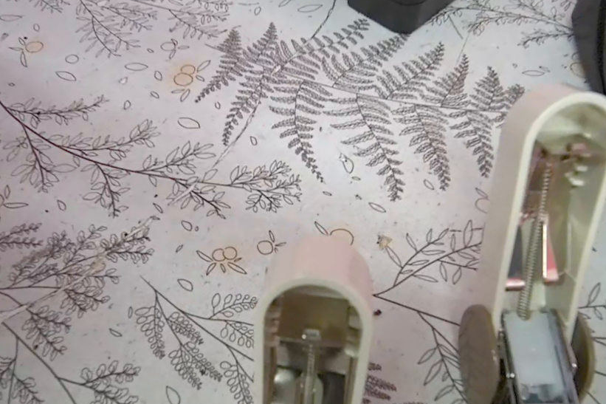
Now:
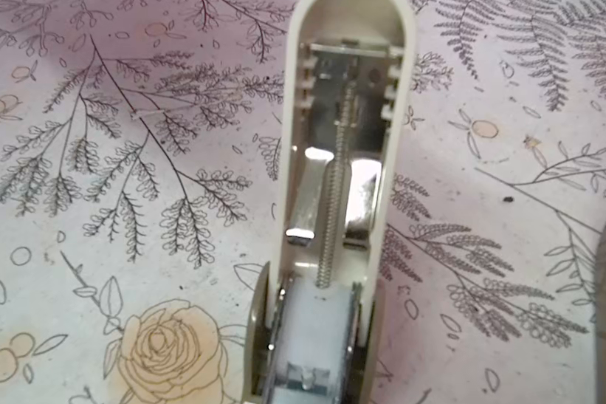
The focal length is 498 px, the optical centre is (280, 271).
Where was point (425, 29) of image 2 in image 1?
[265, 135]
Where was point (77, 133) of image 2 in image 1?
out of view
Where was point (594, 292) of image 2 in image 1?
[464, 389]
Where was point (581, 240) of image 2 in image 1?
[443, 337]
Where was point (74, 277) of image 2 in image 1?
out of view
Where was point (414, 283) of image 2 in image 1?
out of view
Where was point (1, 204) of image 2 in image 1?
out of view
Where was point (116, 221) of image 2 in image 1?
out of view
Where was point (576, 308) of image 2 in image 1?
out of view
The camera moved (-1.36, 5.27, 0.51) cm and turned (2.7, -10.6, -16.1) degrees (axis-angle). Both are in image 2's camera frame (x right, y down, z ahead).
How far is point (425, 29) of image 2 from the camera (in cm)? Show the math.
Same point in image 1: (265, 135)
Lens distortion: small, but non-square pixels can throw off triangulation
Depth by eye: about 19.9 cm
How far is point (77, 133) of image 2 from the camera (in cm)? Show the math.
Same point in image 1: out of view, so can't triangulate
Depth by eye: about 17.1 cm
